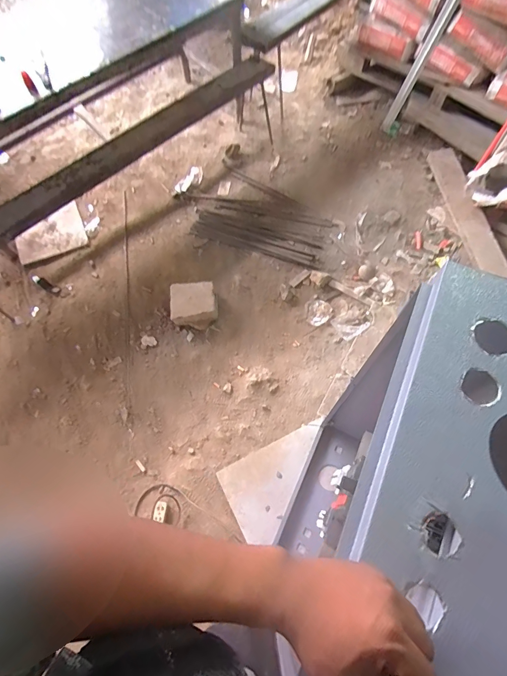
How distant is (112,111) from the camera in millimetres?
2421

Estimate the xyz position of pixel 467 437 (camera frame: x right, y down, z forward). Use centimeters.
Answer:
(23.3, 11.0, 39.5)

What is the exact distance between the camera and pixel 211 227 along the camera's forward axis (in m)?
1.914

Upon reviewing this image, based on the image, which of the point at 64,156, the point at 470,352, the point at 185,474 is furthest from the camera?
the point at 64,156

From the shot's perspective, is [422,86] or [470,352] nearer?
[470,352]

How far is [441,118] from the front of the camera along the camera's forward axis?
2.087 m

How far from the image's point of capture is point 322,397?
56.63 inches

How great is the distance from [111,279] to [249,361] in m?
0.801

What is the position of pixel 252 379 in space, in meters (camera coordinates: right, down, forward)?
(-0.004, 0.174, 1.487)

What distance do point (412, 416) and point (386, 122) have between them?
2324 millimetres

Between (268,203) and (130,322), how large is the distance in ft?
3.121

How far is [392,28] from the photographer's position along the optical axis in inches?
83.46

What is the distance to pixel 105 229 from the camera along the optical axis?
6.231 ft

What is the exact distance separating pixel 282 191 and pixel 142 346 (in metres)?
1.145

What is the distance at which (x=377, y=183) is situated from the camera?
199.5cm

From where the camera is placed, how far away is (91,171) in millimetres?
1530

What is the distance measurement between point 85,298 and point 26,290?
11.76 inches

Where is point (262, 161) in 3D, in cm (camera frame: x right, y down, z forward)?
(5.2, -101.6, 214.6)

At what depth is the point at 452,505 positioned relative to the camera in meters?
0.368

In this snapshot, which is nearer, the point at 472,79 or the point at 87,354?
the point at 87,354

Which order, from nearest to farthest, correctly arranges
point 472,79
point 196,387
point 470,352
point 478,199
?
point 470,352 < point 196,387 < point 478,199 < point 472,79

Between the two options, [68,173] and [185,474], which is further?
[68,173]

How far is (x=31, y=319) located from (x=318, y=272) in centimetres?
132.7
